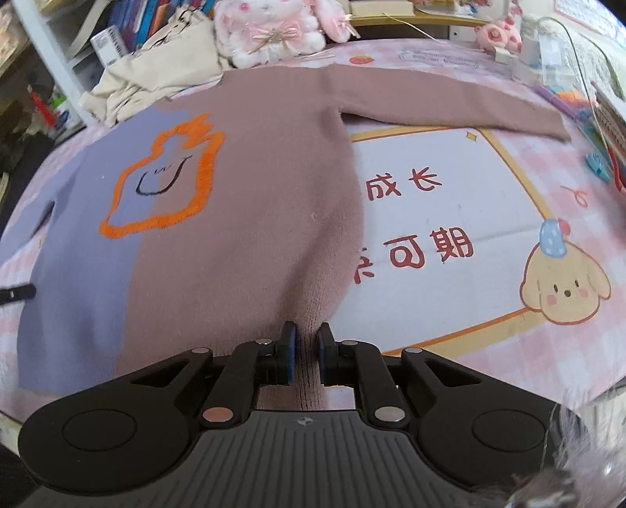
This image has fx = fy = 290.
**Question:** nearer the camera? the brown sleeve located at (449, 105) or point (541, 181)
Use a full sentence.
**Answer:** Of the two, the brown sleeve located at (449, 105) and point (541, 181), the one nearest the camera is point (541, 181).

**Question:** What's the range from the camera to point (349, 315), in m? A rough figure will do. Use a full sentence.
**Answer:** Seen from the camera, point (349, 315) lies at a depth of 0.17 meters.

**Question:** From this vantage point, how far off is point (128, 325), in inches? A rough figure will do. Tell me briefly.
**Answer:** The depth of point (128, 325) is 7 inches.

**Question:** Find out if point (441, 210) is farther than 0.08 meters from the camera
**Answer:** Yes

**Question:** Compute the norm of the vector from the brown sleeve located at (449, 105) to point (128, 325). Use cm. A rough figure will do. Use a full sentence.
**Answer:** The brown sleeve located at (449, 105) and point (128, 325) sit about 37 centimeters from each other.

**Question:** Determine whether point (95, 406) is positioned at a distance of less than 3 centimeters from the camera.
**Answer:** No

